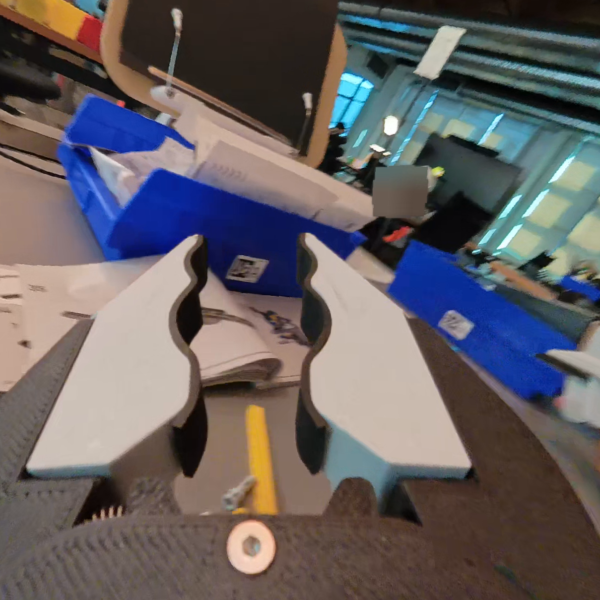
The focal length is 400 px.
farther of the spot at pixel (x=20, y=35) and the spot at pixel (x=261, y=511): spot at pixel (x=20, y=35)
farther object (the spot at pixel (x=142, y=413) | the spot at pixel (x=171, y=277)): spot at pixel (x=171, y=277)
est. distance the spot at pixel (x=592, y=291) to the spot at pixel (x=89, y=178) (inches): 108.4
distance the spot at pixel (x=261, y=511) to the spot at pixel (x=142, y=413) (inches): 6.3
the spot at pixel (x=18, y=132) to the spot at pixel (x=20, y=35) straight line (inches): 54.7
